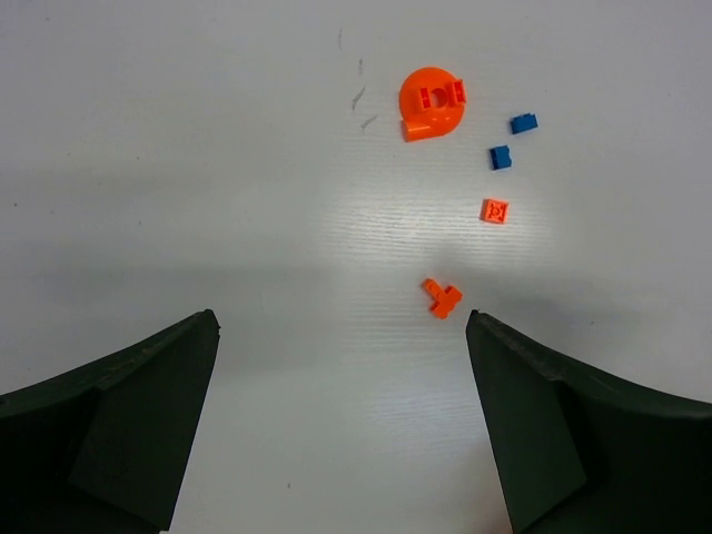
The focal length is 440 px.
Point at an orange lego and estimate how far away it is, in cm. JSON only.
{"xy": [431, 99], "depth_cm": 28.8}
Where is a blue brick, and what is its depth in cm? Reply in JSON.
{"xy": [523, 122], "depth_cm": 30.9}
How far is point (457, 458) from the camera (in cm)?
33.2
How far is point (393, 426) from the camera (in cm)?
31.9
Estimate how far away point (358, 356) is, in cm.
30.9
